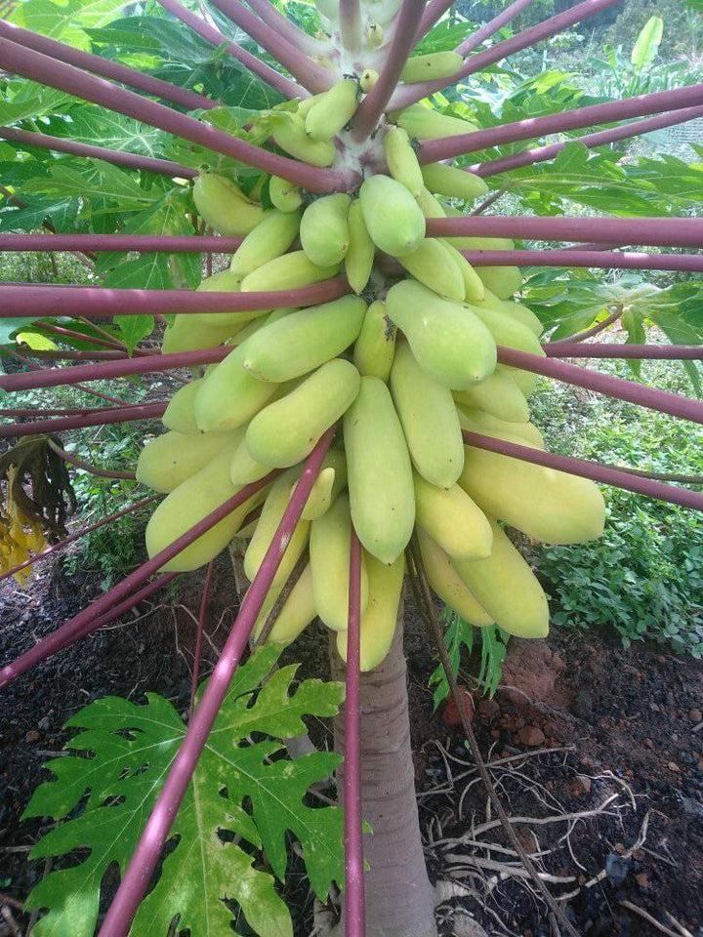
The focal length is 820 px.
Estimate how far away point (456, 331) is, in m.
0.936
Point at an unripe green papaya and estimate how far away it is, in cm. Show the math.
Position in the image: (379, 472)
Edge pixels: (367, 377), (389, 562)
Apparent span = sqrt((389 - 367)^2 + (562 - 377)^2) = 186 px
True span ≈ 22.9 cm
Depth = focal length * true span / apparent span = 820 * 22.9 / 186 = 101.0 cm
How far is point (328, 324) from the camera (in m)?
1.050
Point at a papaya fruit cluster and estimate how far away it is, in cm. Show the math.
Position in the image: (371, 392)
Edge pixels: (312, 100), (386, 651)
Apparent span = sqrt((386 - 312)^2 + (651 - 100)^2) = 556 px
True span ≈ 72.4 cm
Depth = focal length * true span / apparent span = 820 * 72.4 / 556 = 106.8 cm
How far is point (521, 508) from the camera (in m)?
1.072
